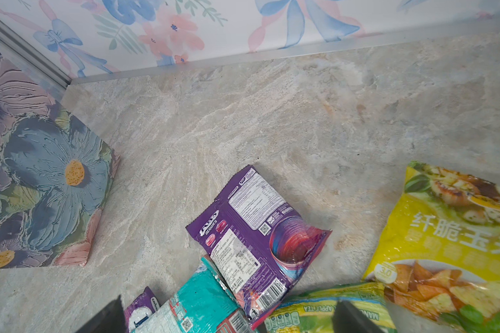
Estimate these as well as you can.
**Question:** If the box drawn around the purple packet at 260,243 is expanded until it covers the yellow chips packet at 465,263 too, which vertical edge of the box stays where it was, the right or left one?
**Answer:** Left

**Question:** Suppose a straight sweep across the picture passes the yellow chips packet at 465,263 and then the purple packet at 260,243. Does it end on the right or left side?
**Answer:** Left

